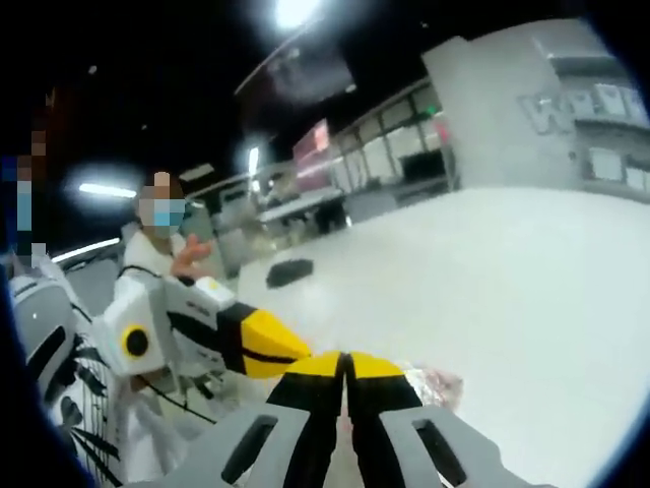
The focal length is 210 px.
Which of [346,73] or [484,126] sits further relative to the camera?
[484,126]

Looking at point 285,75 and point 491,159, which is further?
point 491,159

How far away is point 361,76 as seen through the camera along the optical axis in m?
2.988

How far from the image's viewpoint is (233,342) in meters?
0.126

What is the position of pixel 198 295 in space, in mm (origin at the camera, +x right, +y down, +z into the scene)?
(-97, 30, 123)

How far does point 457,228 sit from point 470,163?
2.754 meters

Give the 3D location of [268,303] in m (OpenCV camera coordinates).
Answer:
(-0.121, 0.087, 0.347)

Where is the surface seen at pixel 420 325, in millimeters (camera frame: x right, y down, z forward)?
(86, 77, 205)

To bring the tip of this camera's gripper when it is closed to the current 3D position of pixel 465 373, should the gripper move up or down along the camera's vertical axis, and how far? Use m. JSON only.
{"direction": "down", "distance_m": 0.041}

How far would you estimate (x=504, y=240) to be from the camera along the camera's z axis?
1.068 feet

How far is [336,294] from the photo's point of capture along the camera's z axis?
1.060ft

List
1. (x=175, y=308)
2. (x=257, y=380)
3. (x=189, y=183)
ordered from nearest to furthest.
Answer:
1. (x=175, y=308)
2. (x=257, y=380)
3. (x=189, y=183)

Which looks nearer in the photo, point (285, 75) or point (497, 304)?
point (497, 304)

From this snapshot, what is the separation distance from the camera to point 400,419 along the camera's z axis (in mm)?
51

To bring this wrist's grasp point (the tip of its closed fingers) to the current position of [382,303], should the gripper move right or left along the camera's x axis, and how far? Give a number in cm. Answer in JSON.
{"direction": "right", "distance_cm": 4.4}

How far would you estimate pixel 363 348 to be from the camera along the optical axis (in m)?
0.199

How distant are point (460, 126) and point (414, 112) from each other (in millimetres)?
1439

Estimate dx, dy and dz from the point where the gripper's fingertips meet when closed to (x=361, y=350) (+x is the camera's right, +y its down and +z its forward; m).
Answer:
(0.011, 0.042, 0.069)

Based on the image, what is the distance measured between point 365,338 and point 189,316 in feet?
0.555

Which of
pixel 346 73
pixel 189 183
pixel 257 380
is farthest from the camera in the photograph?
pixel 189 183

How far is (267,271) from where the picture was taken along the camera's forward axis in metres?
0.522

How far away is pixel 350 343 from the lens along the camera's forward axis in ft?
0.692

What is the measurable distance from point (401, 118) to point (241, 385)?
467.4cm

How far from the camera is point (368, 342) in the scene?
0.673 ft

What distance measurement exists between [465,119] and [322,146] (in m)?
2.803

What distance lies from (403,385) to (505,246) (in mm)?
363

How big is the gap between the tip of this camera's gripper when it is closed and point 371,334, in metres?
0.096
